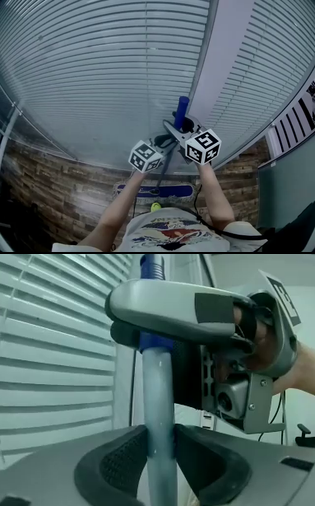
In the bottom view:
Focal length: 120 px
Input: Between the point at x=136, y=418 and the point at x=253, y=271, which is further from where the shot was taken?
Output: The point at x=253, y=271.
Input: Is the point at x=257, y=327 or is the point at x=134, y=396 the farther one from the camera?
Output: The point at x=134, y=396.
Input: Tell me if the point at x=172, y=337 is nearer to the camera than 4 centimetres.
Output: No.
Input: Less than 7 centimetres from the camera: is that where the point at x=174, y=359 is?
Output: No.
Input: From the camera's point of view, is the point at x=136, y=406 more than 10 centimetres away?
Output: Yes.
